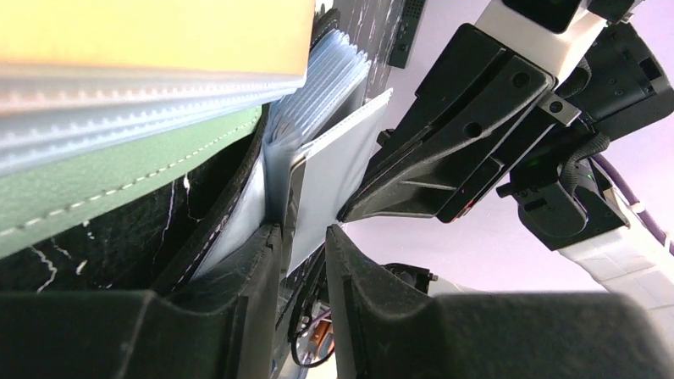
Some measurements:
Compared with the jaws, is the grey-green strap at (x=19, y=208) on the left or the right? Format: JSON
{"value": "left"}
